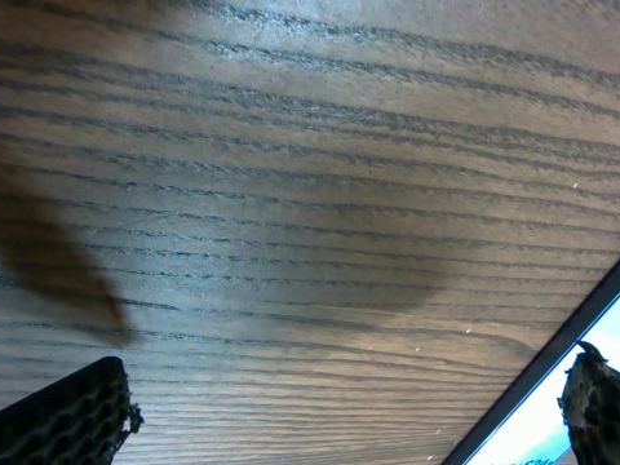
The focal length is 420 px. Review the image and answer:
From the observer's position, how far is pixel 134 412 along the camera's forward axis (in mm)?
76

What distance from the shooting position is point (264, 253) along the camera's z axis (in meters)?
0.101

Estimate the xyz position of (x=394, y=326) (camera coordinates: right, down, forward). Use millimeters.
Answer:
(27, 29, 130)

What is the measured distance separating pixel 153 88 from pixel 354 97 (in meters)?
0.038

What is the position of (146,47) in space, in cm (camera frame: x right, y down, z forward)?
(-2.7, -3.1, 7.2)

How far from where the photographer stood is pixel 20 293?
9.1 centimetres

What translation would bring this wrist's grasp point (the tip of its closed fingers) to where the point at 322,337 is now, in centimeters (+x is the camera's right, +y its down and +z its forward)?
(-0.1, -0.3, 2.9)

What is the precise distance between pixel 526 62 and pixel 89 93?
0.293 ft

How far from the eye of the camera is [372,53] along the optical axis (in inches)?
3.22

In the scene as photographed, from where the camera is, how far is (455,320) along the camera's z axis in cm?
13.7

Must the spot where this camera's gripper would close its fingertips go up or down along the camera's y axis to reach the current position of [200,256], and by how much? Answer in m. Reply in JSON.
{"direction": "up", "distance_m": 0.029}

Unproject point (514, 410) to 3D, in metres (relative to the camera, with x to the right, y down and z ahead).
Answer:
(0.086, 0.075, 0.170)

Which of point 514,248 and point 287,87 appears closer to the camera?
point 287,87

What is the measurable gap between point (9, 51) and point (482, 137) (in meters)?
0.094

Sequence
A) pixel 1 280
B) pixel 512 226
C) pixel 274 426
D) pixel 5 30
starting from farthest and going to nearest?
1. pixel 274 426
2. pixel 512 226
3. pixel 1 280
4. pixel 5 30

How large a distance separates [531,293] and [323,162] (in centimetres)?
9.6

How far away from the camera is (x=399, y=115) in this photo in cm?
9.1

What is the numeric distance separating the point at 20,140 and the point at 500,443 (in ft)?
0.681

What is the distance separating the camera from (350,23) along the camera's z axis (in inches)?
3.06

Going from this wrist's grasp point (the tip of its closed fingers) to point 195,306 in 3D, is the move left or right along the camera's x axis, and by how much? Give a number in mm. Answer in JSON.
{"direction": "left", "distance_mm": 33}

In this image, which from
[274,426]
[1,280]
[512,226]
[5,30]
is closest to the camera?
[5,30]

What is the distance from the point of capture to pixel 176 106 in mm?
78

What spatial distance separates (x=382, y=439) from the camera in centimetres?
16.9

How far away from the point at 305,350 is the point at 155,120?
78mm

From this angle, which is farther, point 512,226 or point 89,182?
point 512,226

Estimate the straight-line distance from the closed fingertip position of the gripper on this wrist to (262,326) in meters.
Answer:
0.028
